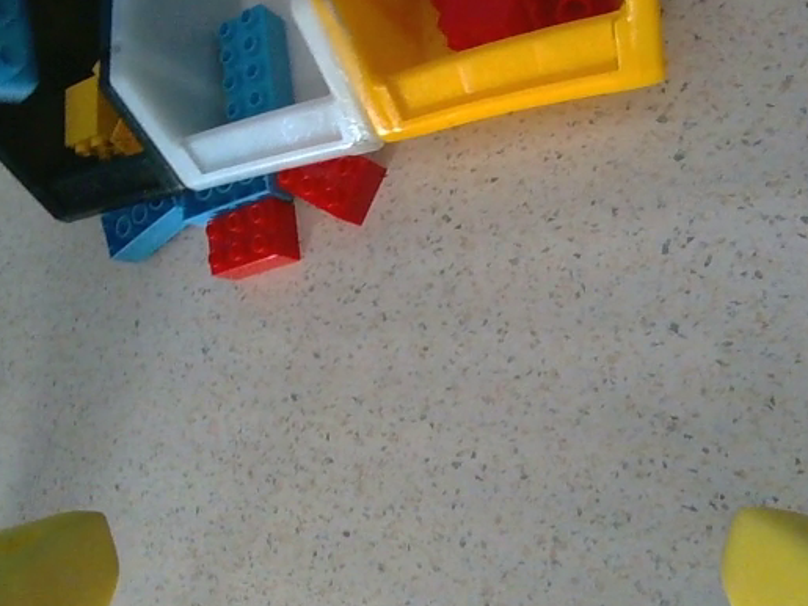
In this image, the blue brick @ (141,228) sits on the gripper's left.
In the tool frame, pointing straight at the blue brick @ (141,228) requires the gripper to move down.
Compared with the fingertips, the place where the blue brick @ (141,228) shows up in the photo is higher.
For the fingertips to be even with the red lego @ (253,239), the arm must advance 9.2 in.
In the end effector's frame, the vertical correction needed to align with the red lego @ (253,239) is 1.4 in down.
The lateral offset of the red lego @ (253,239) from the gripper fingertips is 3.2 in left.
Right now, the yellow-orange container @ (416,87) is 8.0 in from the gripper tips.
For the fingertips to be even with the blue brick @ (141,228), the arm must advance 11.0 in.
